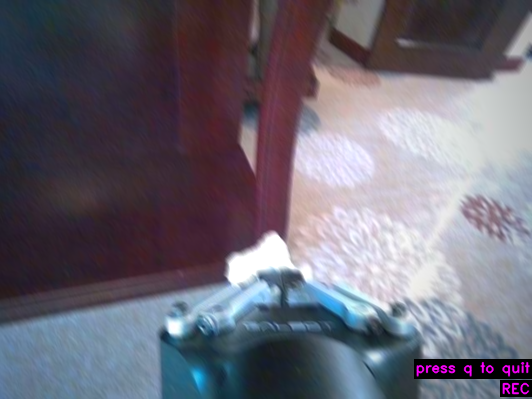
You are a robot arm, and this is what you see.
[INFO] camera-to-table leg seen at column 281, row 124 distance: 22.7in.
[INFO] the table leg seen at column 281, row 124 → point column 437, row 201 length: 30.2in.
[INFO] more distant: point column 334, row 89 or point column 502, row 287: Point column 334, row 89.
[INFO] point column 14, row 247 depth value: 27.5in.
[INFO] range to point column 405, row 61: 74.7in.
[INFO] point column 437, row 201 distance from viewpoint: 42.7in.
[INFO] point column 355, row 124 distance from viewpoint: 55.4in.
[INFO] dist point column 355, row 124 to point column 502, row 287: 32.4in.
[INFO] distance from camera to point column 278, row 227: 27.3in.
